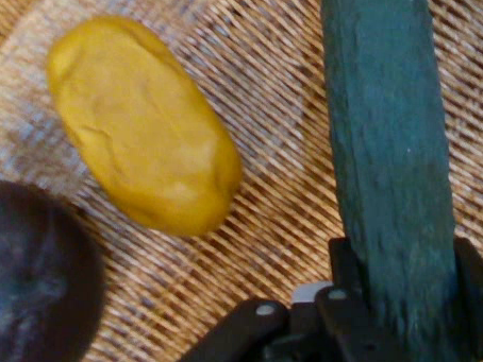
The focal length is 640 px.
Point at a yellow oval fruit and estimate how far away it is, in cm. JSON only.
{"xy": [143, 139], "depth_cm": 22.7}
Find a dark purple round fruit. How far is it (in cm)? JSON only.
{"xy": [12, 291], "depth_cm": 21.4}
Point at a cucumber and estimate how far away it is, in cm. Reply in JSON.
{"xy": [383, 111], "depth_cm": 16.1}
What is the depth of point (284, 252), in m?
0.266
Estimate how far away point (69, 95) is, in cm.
23.2
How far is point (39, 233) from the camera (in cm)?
22.6
